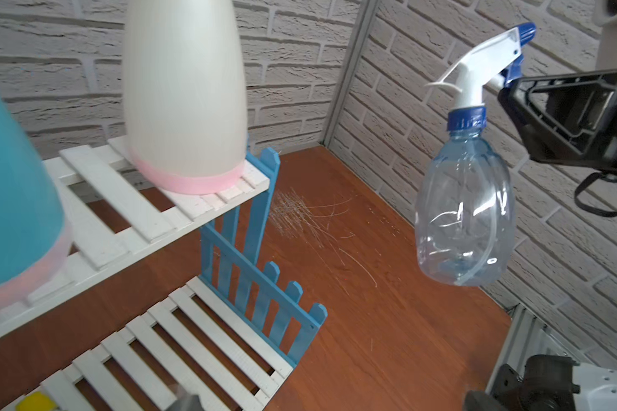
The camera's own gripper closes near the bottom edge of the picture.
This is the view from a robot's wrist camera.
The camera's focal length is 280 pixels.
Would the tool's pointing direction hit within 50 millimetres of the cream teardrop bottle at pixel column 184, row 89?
no
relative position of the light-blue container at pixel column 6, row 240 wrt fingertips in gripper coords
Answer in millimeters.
left: 139 millimetres, up: 36 millimetres, forward: 44 millimetres
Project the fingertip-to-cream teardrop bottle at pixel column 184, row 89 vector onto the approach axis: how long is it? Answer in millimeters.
approx. 131 millimetres
